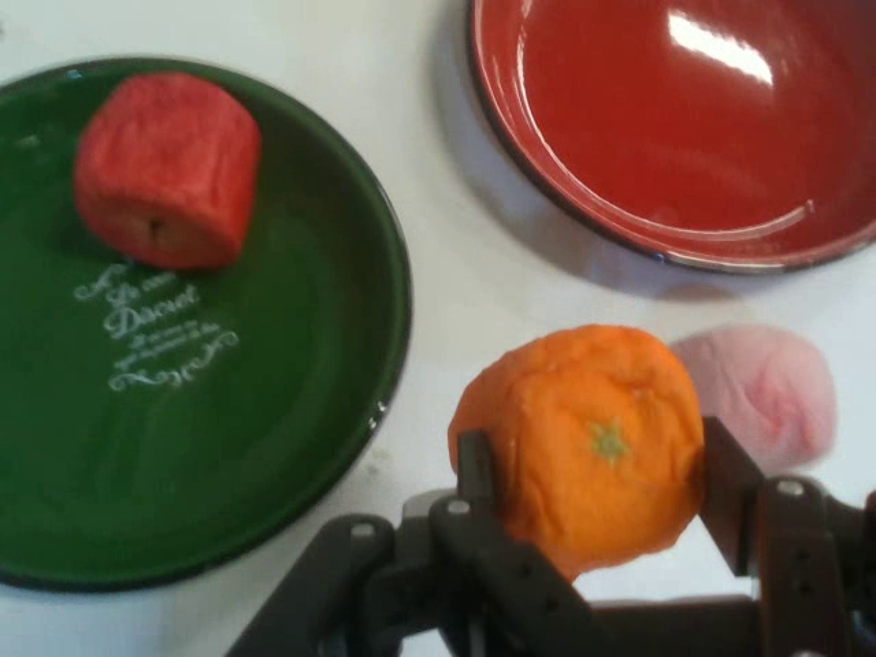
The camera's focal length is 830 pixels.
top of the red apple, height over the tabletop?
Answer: Approx. 6 centimetres
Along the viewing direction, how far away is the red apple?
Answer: Approx. 31 centimetres
